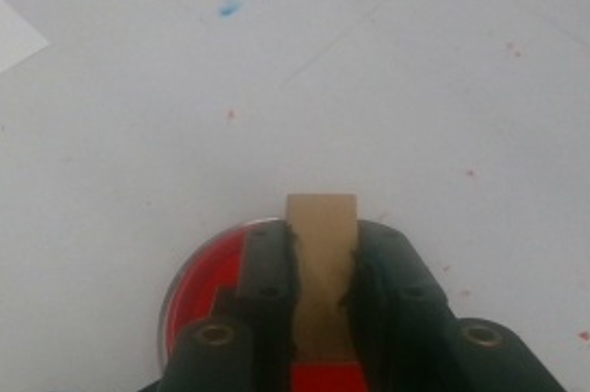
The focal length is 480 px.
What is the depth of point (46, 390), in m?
0.144
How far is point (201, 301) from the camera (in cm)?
14.7
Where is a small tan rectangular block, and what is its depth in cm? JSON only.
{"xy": [318, 212], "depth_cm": 10.8}
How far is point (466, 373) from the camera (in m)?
0.064
